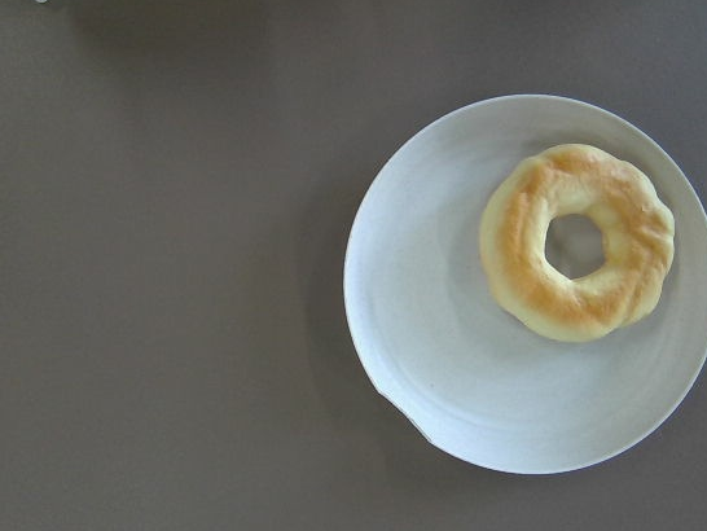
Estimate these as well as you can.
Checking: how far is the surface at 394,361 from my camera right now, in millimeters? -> Approximately 334 millimeters.
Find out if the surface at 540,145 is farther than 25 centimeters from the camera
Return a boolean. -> true
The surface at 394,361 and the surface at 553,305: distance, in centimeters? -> It's about 8.9 centimeters.
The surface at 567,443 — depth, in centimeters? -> It's about 33.0 centimeters away.
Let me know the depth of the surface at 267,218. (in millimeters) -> About 341 millimeters from the camera.
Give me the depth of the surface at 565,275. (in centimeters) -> Roughly 34.4 centimeters.
